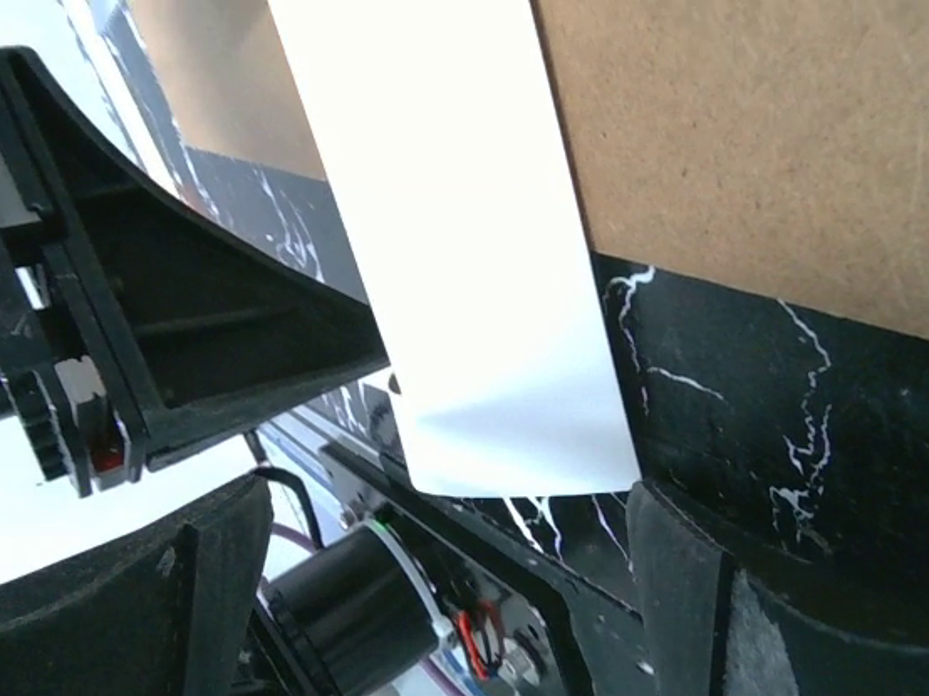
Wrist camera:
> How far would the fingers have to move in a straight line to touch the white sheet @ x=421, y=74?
81 millimeters
